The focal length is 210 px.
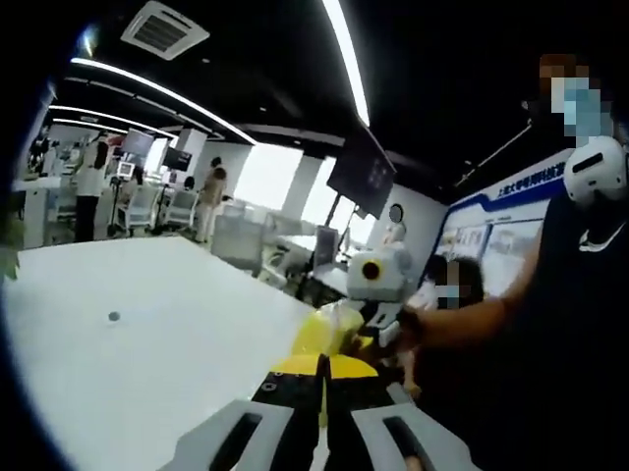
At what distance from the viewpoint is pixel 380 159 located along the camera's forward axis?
3.353 feet

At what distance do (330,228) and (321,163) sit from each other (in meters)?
4.131

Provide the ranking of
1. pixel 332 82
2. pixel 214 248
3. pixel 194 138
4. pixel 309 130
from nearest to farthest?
1. pixel 214 248
2. pixel 332 82
3. pixel 309 130
4. pixel 194 138

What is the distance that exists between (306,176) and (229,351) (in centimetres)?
482.5

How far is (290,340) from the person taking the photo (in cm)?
60.2

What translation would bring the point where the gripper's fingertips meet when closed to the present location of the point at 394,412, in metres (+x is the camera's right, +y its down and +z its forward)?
(0.025, 0.001, -0.074)

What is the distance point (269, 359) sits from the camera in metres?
0.486

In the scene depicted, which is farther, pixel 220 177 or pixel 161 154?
pixel 161 154

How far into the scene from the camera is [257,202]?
16.260ft

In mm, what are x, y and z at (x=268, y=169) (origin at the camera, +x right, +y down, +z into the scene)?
(-1447, -2178, 4881)

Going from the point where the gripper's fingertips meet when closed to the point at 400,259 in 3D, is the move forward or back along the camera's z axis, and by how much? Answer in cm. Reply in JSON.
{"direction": "forward", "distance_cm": 12.4}

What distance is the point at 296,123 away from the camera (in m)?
3.620

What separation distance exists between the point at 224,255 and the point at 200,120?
4.964m

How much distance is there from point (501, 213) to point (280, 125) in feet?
14.275

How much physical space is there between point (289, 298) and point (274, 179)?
462.6 cm

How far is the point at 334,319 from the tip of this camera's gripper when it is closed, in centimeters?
1.7

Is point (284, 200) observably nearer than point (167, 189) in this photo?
No

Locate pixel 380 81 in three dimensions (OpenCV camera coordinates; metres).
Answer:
(0.637, -1.984, 1.714)

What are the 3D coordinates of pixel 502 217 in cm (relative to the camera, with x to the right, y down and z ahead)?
(196.3, -41.0, 165.4)

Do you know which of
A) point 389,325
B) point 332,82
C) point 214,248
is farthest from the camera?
point 332,82

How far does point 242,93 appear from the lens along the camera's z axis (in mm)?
2666

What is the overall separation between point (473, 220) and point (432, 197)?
1.807 metres

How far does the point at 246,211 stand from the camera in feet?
13.729

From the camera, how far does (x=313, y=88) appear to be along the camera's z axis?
2.338 m

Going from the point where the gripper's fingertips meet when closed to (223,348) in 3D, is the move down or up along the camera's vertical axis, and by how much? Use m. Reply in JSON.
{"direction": "down", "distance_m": 0.192}

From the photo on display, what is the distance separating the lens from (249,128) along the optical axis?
396.3 cm

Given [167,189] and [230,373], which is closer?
[230,373]
